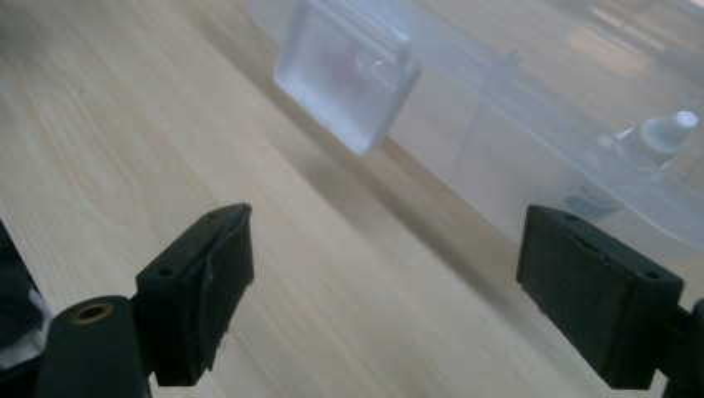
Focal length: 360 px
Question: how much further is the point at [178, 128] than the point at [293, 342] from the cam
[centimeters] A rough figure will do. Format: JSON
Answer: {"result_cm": 5}

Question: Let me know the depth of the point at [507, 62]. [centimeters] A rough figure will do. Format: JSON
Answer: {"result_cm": 24}

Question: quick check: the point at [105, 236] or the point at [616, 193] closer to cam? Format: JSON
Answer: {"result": "point at [616, 193]"}

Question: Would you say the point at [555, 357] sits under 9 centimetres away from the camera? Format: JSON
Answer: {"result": false}

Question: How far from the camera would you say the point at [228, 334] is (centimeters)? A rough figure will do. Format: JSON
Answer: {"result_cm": 19}

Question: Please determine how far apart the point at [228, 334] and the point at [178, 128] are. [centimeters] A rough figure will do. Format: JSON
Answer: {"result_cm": 14}

